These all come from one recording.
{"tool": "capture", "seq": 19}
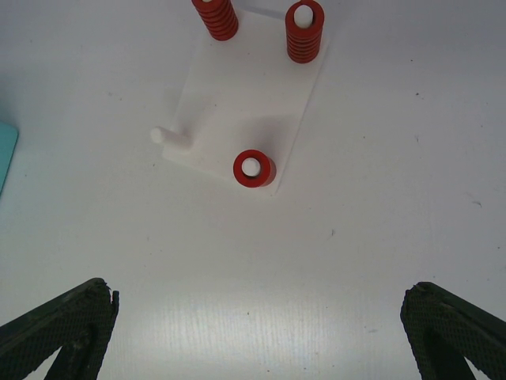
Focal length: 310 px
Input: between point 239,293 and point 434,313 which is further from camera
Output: point 239,293
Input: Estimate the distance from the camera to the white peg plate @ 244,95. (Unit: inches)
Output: 11.9 inches
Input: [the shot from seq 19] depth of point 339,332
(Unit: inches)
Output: 11.6 inches
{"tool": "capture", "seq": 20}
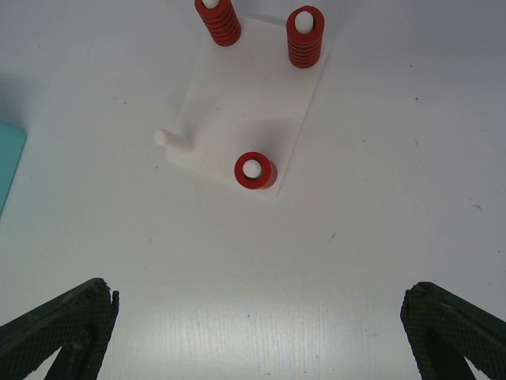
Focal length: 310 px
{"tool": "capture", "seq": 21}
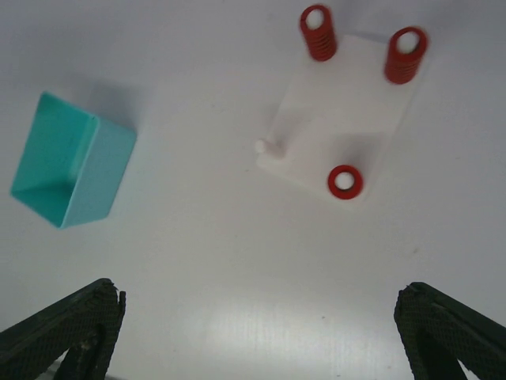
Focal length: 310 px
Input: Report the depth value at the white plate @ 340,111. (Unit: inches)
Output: 12.7 inches
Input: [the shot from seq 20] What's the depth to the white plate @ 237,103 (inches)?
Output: 12.1 inches
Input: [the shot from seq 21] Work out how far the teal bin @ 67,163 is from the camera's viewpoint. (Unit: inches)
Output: 17.4 inches
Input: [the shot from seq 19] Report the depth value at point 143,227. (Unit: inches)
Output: 12.7 inches
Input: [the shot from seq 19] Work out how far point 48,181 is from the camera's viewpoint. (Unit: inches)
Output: 13.3 inches
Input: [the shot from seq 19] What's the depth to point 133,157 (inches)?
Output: 12.8 inches
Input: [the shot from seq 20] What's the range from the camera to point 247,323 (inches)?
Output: 12.1 inches
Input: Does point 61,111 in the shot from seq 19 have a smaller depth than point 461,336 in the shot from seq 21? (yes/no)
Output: no
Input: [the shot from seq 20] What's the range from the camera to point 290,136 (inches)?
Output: 11.9 inches
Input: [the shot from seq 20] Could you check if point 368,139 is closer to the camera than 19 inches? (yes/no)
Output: yes
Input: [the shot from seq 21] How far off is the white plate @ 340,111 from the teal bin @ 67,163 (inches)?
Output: 15.0 inches
